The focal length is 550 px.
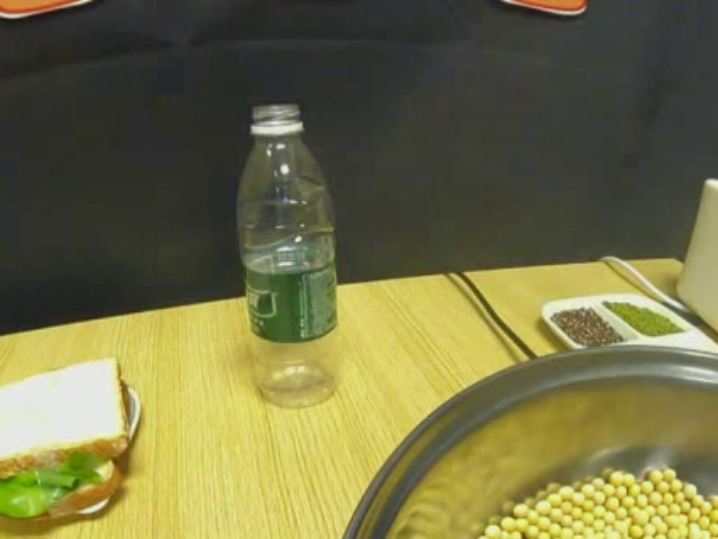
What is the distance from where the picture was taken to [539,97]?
1.996 ft

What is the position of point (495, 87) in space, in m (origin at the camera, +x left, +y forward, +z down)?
(-0.164, 0.591, -0.247)

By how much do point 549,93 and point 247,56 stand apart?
1.158ft

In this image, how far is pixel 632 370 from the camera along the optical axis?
7.48 inches

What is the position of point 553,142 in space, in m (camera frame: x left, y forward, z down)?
(-0.246, 0.641, -0.190)

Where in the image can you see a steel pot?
(536, 421)

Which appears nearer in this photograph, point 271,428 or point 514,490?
point 514,490

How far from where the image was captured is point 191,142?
527 mm

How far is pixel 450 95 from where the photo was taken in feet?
1.911

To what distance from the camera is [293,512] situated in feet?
0.890

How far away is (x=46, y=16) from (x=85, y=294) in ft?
1.180

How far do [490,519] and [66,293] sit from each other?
0.536 metres

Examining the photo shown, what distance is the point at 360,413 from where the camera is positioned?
35.9cm

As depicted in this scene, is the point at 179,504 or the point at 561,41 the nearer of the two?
the point at 179,504

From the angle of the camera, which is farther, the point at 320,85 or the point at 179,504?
the point at 320,85

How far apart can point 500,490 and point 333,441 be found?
0.171 m

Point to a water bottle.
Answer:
[288,261]

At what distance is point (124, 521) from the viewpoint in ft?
0.845

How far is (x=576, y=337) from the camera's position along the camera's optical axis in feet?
1.315

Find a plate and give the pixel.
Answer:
[134,409]
